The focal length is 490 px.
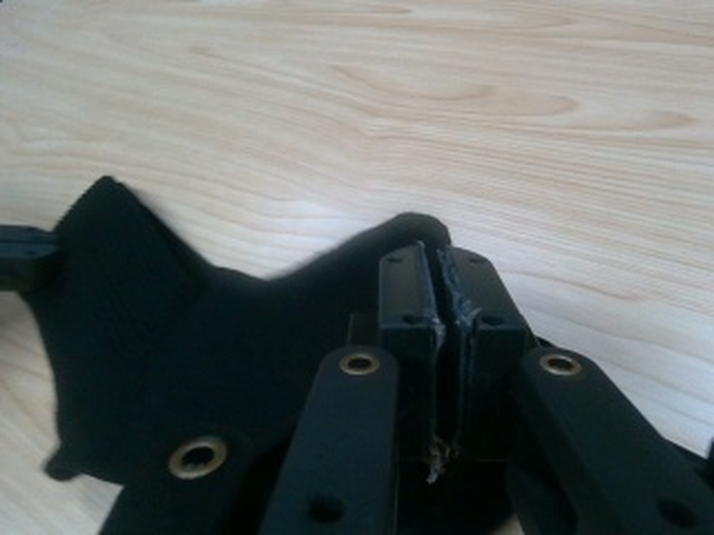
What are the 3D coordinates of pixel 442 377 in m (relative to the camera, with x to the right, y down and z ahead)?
(0.016, 0.020, 0.088)

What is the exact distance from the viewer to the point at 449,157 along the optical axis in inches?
9.01

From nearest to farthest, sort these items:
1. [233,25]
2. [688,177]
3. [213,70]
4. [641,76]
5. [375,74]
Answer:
[688,177] < [641,76] < [375,74] < [213,70] < [233,25]

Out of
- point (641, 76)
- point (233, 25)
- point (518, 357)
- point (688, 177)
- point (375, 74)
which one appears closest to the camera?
point (518, 357)

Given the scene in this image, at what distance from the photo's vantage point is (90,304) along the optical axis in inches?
8.98

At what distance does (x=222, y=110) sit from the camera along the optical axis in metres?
0.294

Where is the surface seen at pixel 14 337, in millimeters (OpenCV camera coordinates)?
(-165, 34, 242)

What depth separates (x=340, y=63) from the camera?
0.947 feet

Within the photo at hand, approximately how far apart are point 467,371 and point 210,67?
304mm

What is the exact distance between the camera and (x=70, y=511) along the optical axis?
0.616ft

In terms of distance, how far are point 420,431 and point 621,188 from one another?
6.44 inches

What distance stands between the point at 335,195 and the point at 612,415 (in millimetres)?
189

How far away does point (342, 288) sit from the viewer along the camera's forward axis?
204 millimetres

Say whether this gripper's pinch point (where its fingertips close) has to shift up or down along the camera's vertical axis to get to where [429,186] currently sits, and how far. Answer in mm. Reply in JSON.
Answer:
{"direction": "up", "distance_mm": 44}

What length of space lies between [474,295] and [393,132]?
0.585ft

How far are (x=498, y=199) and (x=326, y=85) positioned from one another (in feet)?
0.428

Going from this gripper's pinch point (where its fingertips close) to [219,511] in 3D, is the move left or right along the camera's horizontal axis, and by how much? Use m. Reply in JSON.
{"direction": "left", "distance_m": 0.029}

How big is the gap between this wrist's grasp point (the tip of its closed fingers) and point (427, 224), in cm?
10.4

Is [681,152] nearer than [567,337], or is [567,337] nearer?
[567,337]

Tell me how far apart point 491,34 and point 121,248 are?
0.743ft

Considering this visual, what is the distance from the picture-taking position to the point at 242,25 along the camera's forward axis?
1.113ft

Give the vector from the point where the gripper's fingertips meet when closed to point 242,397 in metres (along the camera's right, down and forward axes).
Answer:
(-0.059, 0.044, 0.079)

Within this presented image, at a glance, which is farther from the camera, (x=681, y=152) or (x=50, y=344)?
(x=50, y=344)

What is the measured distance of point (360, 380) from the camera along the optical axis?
69 mm

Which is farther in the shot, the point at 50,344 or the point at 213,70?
the point at 213,70

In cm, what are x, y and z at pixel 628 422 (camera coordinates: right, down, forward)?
(3.4, 1.9, 5.8)

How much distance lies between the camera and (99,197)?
0.260m
